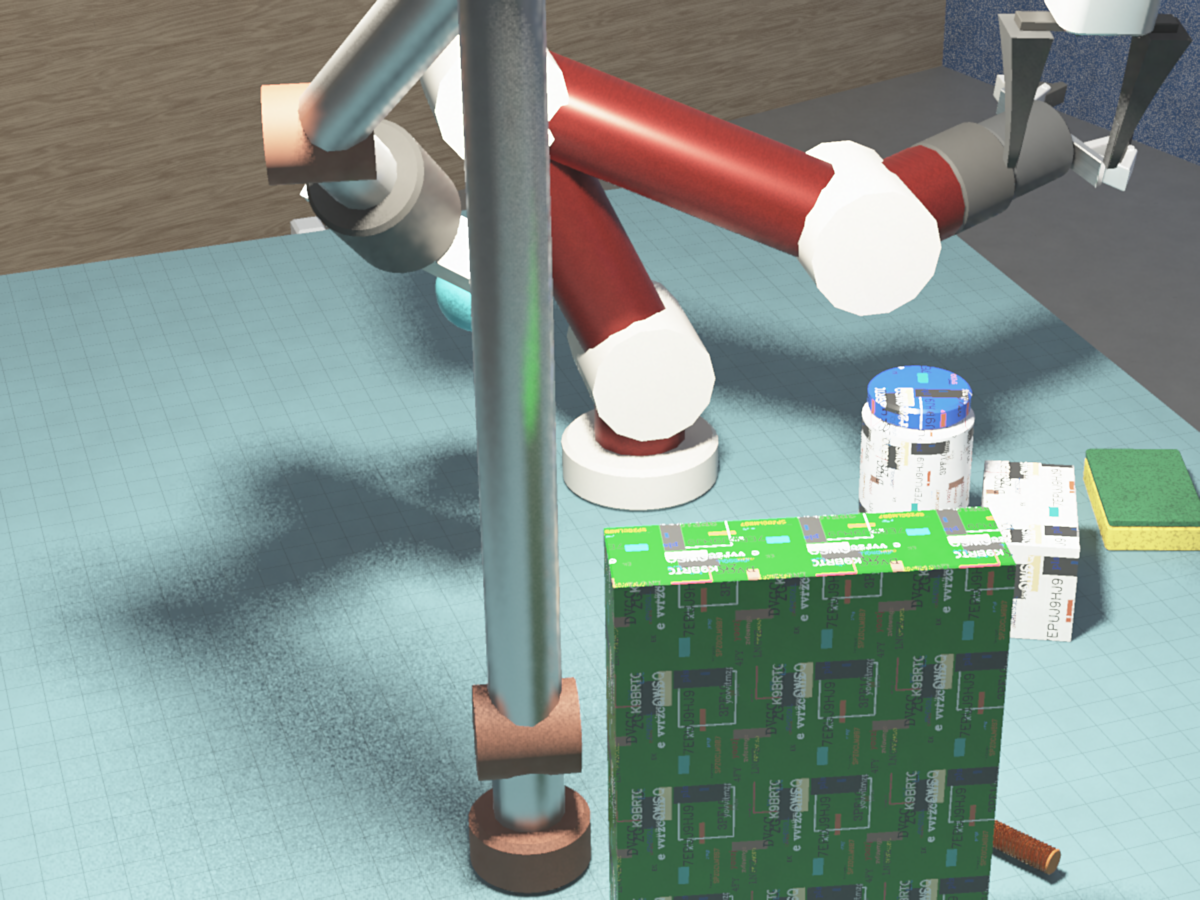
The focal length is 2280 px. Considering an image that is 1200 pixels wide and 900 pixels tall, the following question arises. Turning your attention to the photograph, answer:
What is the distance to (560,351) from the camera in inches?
75.57

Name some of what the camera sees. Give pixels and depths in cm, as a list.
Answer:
- sponge (1143, 499): 163.1 cm

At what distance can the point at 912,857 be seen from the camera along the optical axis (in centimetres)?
118.5

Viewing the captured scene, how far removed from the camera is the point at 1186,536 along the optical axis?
5.283 feet

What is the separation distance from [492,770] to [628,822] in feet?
0.42

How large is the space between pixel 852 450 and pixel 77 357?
2.169ft

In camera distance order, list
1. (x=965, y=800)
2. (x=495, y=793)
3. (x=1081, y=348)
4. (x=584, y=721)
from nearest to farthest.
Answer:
1. (x=965, y=800)
2. (x=495, y=793)
3. (x=584, y=721)
4. (x=1081, y=348)

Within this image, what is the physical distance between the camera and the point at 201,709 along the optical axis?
1.46 meters

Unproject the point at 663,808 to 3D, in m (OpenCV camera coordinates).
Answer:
(0.032, 0.182, 1.157)

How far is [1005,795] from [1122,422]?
1.665 feet

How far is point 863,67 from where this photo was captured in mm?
5191

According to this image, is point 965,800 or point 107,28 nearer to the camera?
point 965,800

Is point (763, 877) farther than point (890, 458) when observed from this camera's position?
No

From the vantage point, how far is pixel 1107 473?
1665 millimetres

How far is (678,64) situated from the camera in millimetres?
4883

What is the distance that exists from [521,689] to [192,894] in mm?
233

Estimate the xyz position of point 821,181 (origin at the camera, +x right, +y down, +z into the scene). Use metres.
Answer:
(0.149, -0.181, 1.534)

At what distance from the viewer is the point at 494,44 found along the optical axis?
1.06 metres
